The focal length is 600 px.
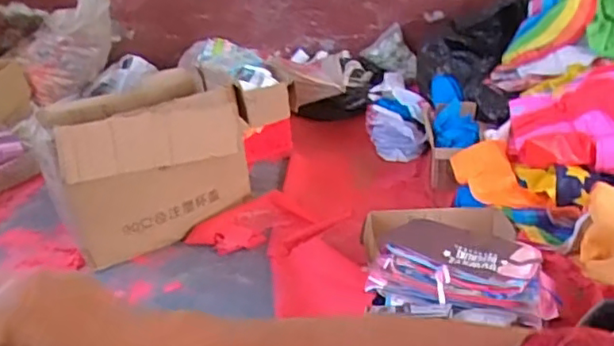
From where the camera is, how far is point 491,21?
2.264 metres

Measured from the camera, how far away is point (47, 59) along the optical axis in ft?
7.684

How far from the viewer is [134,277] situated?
1490 millimetres

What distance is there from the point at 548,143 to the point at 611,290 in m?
0.423

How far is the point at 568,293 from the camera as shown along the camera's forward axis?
4.405 ft

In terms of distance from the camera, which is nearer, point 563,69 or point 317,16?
point 563,69

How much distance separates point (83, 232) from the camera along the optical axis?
1556mm

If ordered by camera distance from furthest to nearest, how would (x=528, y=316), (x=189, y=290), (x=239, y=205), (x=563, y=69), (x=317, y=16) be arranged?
1. (x=317, y=16)
2. (x=563, y=69)
3. (x=239, y=205)
4. (x=189, y=290)
5. (x=528, y=316)

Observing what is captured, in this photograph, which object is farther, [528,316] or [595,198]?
[595,198]

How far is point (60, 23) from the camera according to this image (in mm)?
2321

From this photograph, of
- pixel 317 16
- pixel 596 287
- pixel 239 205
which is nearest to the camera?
pixel 596 287

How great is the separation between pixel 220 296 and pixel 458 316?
0.606 metres

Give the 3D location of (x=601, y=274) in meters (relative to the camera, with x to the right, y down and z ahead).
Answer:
(0.670, 0.232, 1.346)

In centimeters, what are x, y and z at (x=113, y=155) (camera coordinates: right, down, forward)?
(-46.7, -4.1, 145.9)

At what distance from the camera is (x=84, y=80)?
8.066ft

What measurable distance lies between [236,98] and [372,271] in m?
0.665

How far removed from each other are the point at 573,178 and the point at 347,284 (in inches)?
27.93

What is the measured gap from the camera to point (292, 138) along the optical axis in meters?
2.010

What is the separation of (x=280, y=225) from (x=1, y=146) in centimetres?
103.6

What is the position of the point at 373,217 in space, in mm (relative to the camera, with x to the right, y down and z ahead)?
(163, 108, 1471)

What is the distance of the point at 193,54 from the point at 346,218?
92.5cm

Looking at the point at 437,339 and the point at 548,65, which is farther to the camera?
the point at 548,65

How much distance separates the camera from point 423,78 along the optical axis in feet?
6.883
